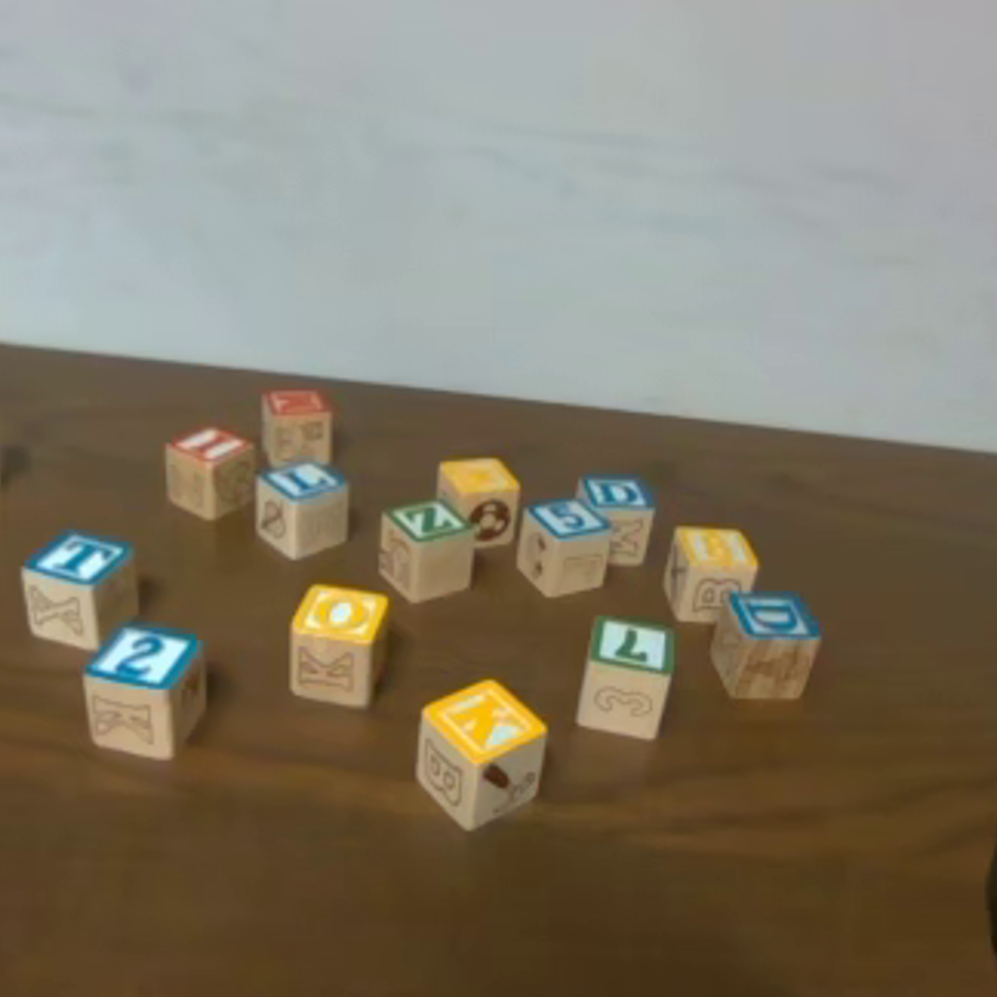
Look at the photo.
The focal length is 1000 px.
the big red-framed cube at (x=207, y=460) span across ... 3.9 cm
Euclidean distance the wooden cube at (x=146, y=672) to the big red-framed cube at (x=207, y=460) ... 15.1 cm
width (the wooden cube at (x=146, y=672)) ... 3.6 cm
